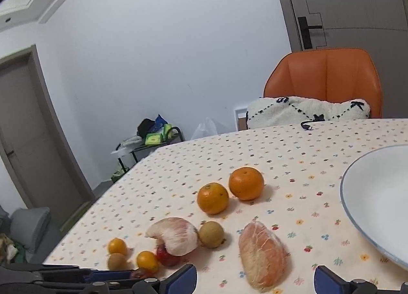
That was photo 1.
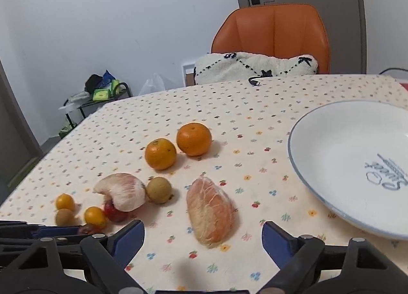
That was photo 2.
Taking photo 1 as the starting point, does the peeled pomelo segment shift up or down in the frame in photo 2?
Up.
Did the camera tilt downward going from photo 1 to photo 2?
Yes.
